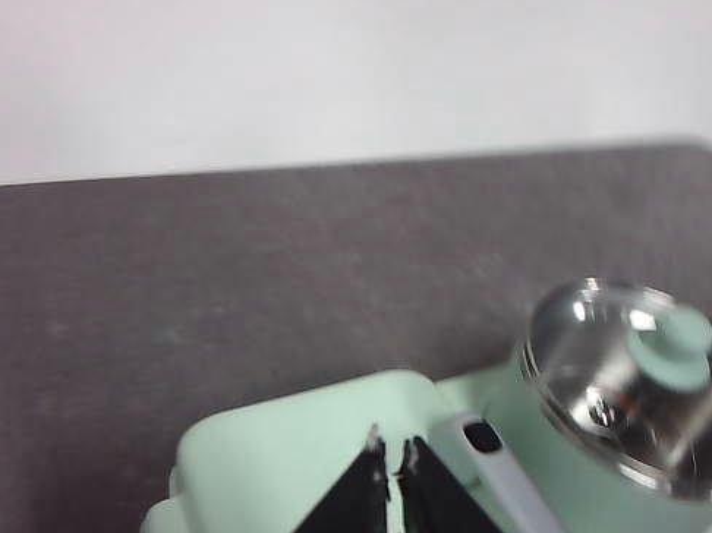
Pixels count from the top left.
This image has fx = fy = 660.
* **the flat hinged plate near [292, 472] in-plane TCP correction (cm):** left 5.7, down 14.1
